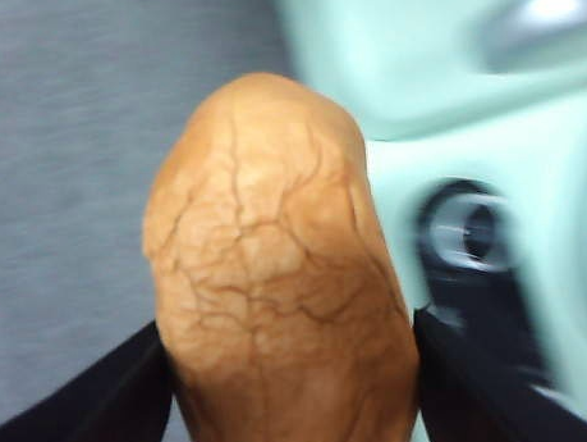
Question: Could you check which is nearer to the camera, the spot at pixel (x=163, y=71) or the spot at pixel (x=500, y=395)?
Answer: The spot at pixel (x=500, y=395)

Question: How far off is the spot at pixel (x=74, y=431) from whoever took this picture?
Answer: 3.1 inches

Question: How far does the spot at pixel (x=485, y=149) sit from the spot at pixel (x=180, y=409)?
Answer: 8.1 inches

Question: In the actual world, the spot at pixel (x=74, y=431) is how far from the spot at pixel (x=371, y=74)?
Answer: 7.1 inches

